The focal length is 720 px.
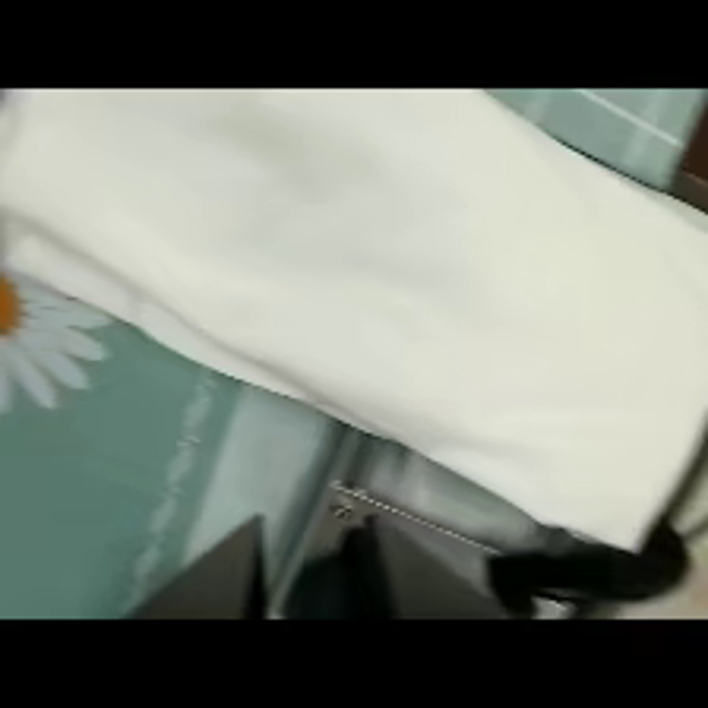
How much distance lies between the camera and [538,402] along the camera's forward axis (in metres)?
0.393

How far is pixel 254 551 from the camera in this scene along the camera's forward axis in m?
0.170

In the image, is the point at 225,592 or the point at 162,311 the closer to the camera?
the point at 225,592

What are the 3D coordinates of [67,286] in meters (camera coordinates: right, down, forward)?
(-0.127, -0.057, 0.383)

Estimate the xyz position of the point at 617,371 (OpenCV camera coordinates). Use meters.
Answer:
(0.170, -0.012, 0.396)

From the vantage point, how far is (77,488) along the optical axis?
431mm

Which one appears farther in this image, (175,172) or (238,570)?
(175,172)

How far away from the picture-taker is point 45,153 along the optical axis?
350 mm

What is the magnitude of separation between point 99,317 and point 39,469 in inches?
4.03

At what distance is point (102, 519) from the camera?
0.437 metres

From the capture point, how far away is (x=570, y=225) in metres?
0.379

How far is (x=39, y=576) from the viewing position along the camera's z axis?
0.451m

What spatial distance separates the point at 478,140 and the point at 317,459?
7.66 inches

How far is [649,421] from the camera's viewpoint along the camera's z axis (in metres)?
0.401

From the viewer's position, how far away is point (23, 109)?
347mm

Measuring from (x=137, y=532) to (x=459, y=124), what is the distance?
29.3cm

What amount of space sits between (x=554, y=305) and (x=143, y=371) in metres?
0.228

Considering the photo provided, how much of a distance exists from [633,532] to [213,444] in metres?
0.243

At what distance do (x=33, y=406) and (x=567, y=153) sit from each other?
32.0 cm

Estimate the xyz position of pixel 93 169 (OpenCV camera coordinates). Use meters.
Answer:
(-0.104, -0.109, 0.352)

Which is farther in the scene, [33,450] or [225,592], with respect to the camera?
[33,450]
